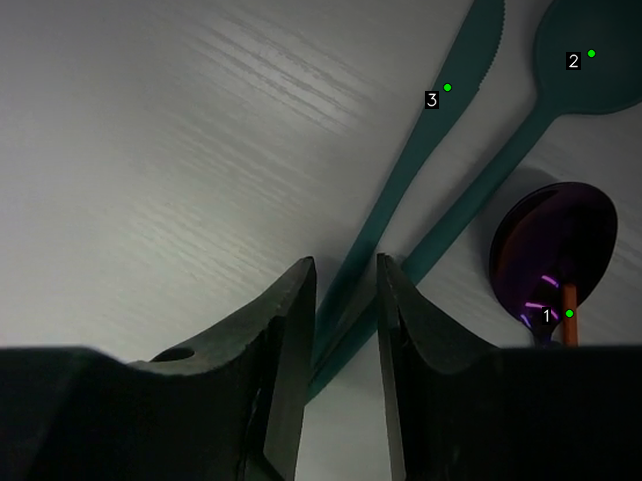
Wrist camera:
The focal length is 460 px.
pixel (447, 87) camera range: 14.2 cm
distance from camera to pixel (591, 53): 13.2 cm
